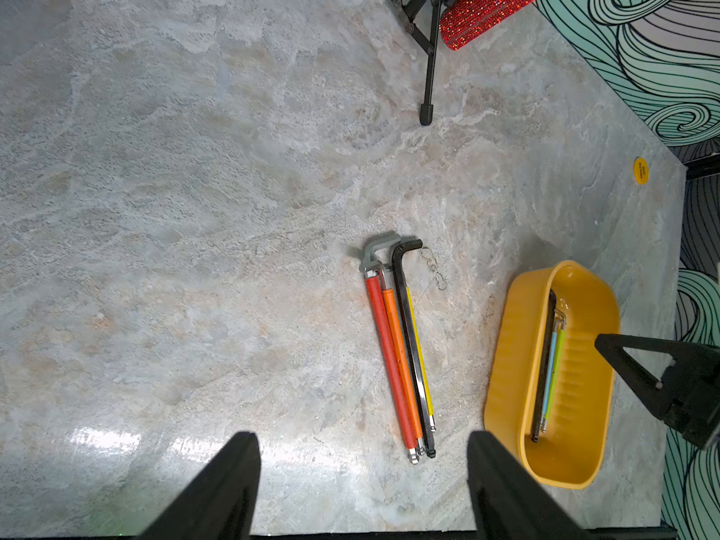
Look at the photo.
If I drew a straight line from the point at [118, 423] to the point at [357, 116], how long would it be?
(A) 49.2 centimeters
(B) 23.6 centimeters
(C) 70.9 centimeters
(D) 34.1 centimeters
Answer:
D
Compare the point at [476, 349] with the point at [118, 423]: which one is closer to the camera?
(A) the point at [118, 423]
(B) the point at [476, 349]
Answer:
A
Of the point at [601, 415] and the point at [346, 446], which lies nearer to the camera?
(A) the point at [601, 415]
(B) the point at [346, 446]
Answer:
B
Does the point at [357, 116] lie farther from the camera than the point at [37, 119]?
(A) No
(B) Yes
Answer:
B
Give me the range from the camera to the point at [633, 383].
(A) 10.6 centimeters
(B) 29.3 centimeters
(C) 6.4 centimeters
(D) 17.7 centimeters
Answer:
B
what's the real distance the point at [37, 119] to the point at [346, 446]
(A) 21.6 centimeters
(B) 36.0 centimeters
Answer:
B
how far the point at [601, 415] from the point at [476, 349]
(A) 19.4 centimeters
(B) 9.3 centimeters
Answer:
A
